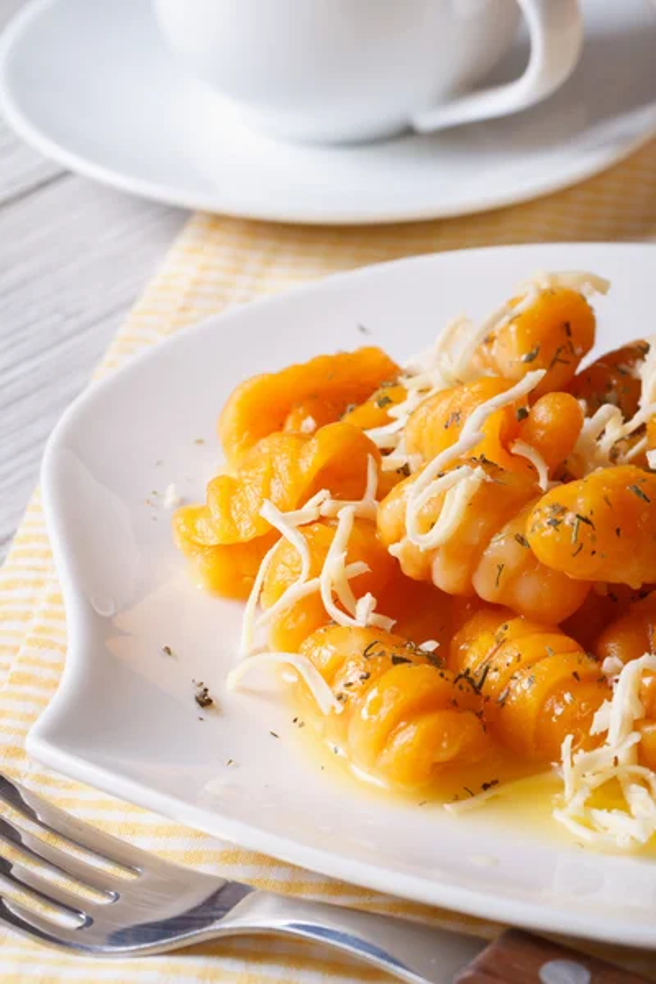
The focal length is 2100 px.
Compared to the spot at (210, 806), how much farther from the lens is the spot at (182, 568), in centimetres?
5.9

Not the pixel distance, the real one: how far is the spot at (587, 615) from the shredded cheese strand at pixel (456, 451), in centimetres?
3.7

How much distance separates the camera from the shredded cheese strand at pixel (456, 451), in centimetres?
34.4

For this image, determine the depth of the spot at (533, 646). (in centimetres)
33.5

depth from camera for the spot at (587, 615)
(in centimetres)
35.3

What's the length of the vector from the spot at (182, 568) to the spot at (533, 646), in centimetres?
7.4

